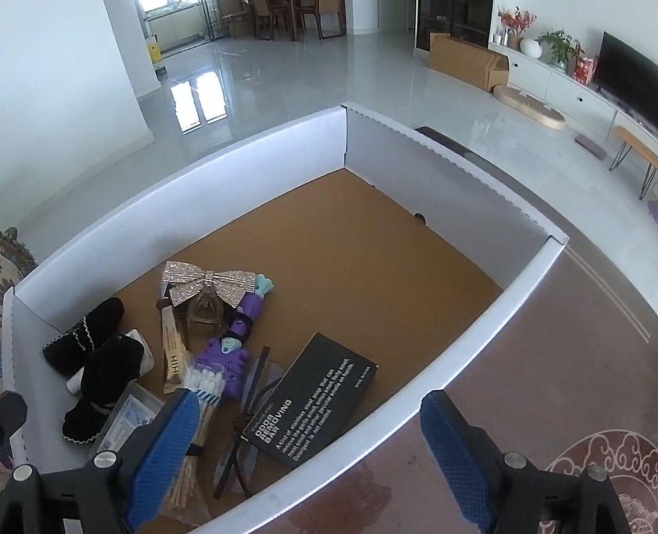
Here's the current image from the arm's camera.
the black carton at pixel (318, 397) distance to camera = 22.7 centimeters.
farther item, the patterned brown tabletop at pixel (564, 392) vs the surface at (146, 107) = The surface at (146, 107).
the surface at (408, 399) or the surface at (302, 378) farther away = The surface at (302, 378).
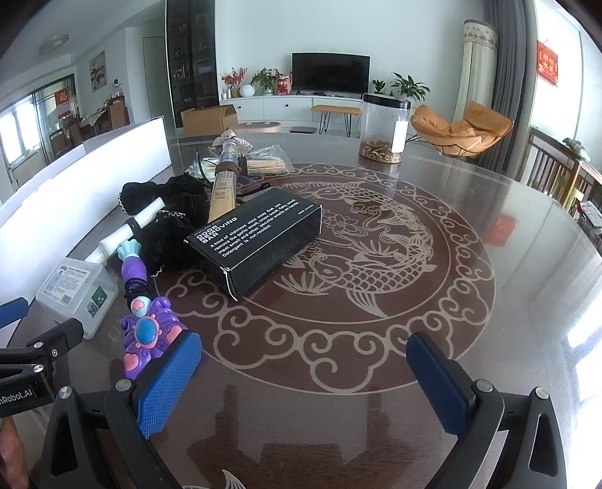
the plastic packet at pixel (258, 161) distance to camera = 31.9 centimeters.
farther item, the toy wand at pixel (147, 330) vs the black carton at pixel (258, 237) = The black carton.
the surface at (479, 137) or the surface at (457, 383) farther away = The surface at (479, 137).
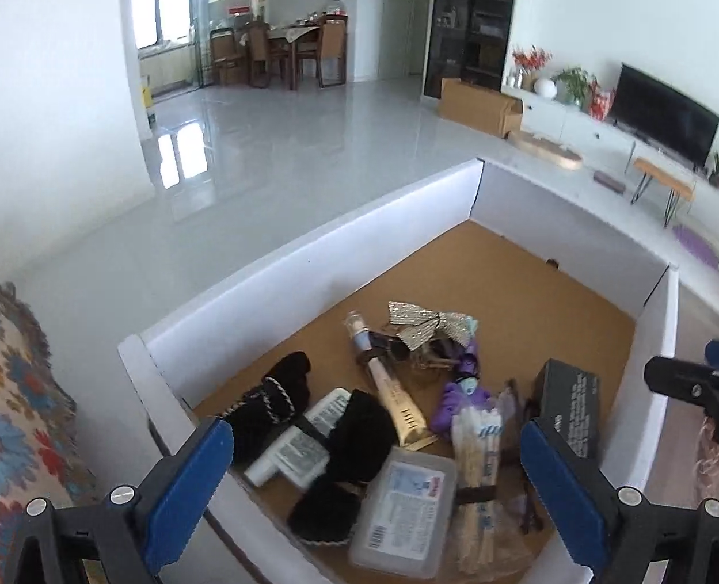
the gold tube at pixel (396, 388) distance to camera = 28.1 centimeters.
farther item, the white-walled box at pixel (324, 232) vs the black carton at pixel (575, 405) = The white-walled box.
the sequin bow at pixel (428, 321) or the surface at (194, 124) farther away = The surface at (194, 124).
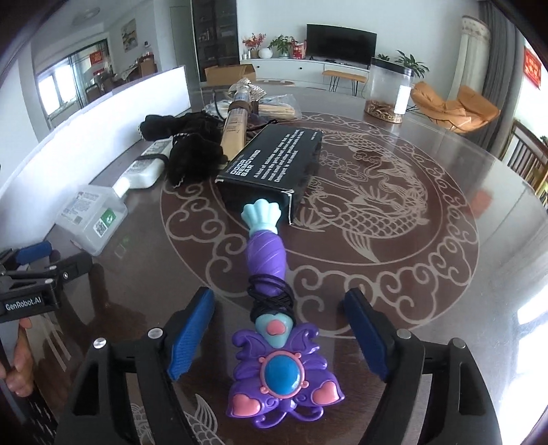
the black box at pixel (274, 164) distance to camera = 14.9 centimeters.
farther item, the surface at (272, 83) vs the purple toy wand at pixel (271, 300) = The surface at (272, 83).
the surface at (399, 297) or the beige tube at pixel (234, 127) farther away = The beige tube at pixel (234, 127).
